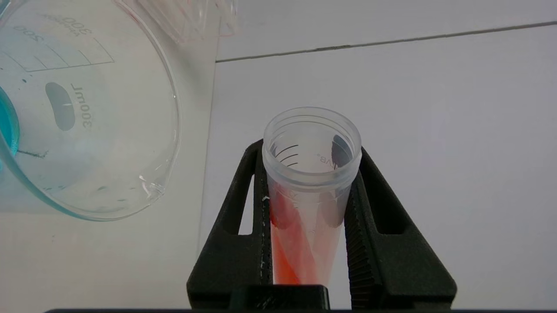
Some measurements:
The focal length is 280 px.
closer one (the spot at (132,31), the spot at (398,58))	the spot at (132,31)
nearer item, the spot at (360,214) vs the spot at (205,293)	the spot at (205,293)
estimated 3D distance, the spot at (481,289) to the spot at (398,58)	0.280 metres
closer to camera (the spot at (321,55) vs the spot at (35,153))	the spot at (35,153)
